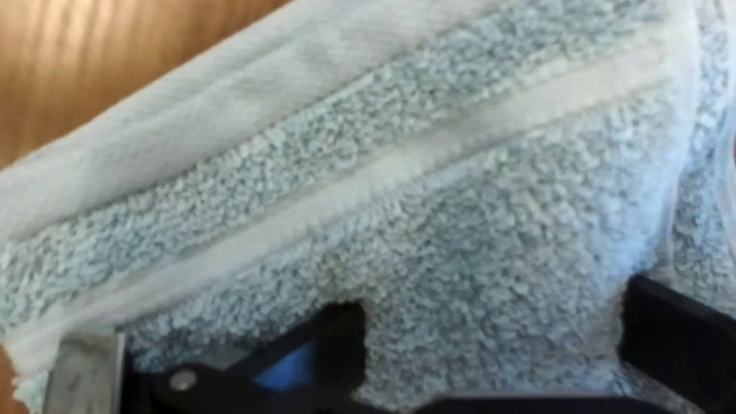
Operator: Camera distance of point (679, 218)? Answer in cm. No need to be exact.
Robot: 13 centimeters
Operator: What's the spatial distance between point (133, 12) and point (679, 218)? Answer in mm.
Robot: 134 millimeters
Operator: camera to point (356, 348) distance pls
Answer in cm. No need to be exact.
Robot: 12 centimeters
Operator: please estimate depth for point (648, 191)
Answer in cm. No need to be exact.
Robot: 12 centimeters
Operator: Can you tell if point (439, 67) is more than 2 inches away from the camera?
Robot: yes
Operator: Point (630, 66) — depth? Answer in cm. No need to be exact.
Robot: 12 centimeters
